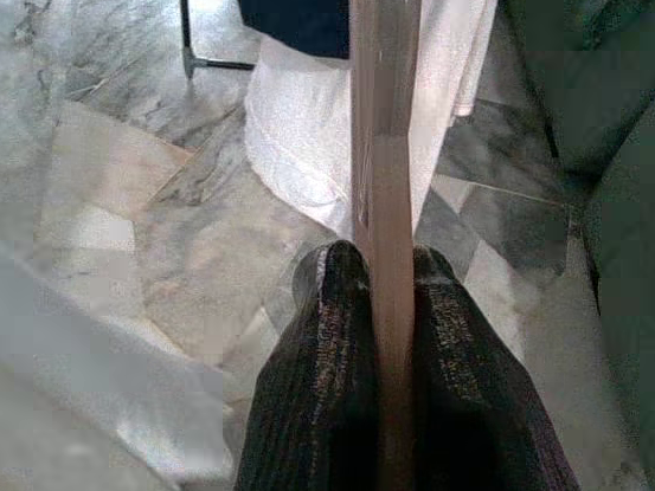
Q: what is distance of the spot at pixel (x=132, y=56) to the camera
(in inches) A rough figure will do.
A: 45 inches
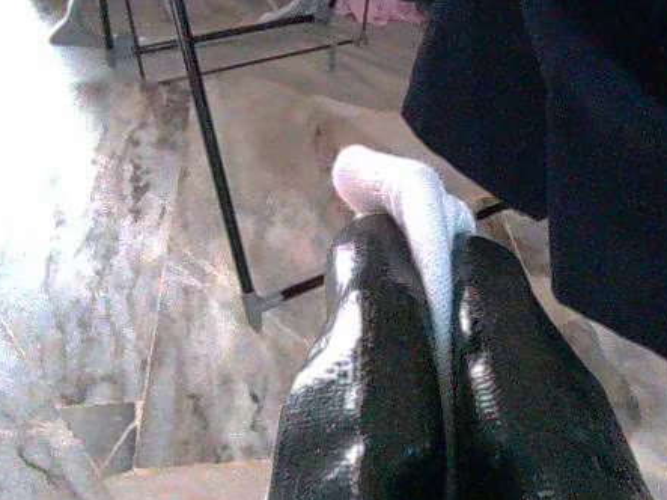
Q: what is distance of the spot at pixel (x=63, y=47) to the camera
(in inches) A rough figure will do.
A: 53 inches
